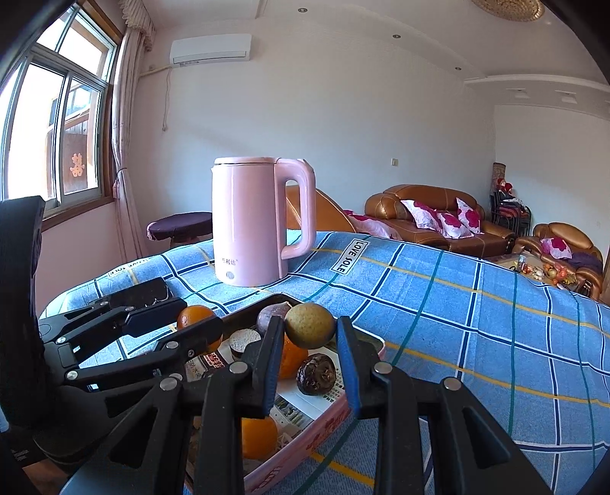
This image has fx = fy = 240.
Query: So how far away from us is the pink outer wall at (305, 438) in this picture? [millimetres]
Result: It's about 118mm away.
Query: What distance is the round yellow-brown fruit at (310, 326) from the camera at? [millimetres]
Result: Roughly 114mm.
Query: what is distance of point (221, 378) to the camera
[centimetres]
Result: Estimated at 7.1cm.
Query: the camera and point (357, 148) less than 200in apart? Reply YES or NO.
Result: YES
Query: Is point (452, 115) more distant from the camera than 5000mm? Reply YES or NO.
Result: NO
